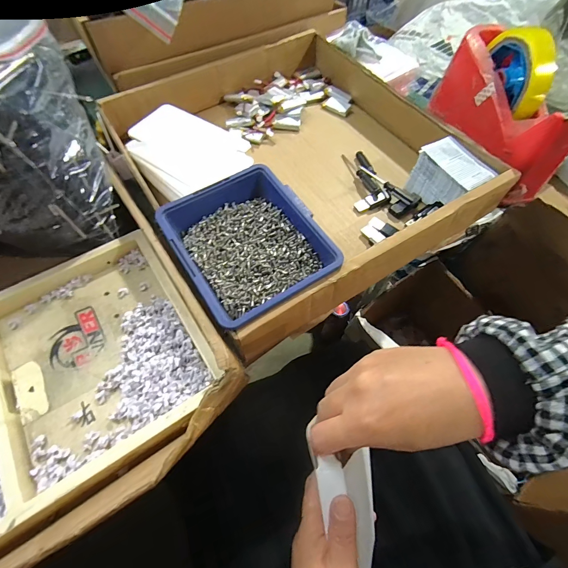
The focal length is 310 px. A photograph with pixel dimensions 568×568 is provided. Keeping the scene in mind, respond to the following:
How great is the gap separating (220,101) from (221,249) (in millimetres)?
294

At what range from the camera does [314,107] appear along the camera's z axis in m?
0.472

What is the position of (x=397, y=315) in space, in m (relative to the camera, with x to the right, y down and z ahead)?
(0.393, 0.110, 1.080)

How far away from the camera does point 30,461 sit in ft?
0.753

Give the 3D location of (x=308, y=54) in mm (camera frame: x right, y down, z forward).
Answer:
(38, -364, 500)

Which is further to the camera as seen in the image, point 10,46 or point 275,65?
point 275,65

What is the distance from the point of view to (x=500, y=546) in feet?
1.040

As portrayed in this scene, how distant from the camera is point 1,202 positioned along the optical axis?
25.3 centimetres

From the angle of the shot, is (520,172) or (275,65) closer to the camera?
(520,172)

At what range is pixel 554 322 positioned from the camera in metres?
0.701

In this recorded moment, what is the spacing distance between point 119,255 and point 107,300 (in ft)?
0.164

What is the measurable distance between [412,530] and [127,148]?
51.8cm

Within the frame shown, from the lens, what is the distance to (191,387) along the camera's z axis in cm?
25.9

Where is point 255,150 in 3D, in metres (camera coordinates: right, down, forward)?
(-0.039, -0.181, 0.427)

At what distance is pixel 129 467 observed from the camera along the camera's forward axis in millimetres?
239

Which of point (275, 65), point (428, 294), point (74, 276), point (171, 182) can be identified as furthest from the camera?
point (428, 294)

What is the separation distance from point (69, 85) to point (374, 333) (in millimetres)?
637

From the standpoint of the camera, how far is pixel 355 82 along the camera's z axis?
1.498 feet

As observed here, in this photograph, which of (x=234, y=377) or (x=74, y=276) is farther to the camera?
(x=74, y=276)

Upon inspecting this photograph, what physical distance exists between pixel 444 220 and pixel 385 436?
218mm

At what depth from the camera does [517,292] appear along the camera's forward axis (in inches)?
29.19

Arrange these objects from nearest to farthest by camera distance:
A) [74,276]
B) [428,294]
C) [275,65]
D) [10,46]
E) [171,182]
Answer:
1. [10,46]
2. [74,276]
3. [171,182]
4. [275,65]
5. [428,294]

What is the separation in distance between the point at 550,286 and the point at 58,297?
0.858 meters
